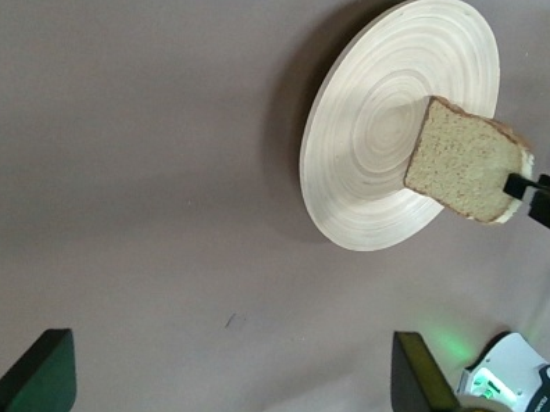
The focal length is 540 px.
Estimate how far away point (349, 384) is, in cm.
82.6
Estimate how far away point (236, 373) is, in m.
0.665
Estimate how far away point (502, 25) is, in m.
0.689
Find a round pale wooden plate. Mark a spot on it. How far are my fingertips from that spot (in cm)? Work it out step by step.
Where the fingertips would meet: at (233, 363), depth ≈ 16.4 cm
Round pale wooden plate: at (431, 46), depth ≈ 59.0 cm
Forward = object depth - fingertip depth = 59.0 - 16.4 = 42.6 cm
Right of the fingertips ≈ 19.1 cm
Down from the fingertips ≈ -18.7 cm
Straight-line distance = sqrt(forward^2 + right^2 + down^2) = sqrt(42.6^2 + 19.1^2 + (-18.7)^2) = 50.3 cm
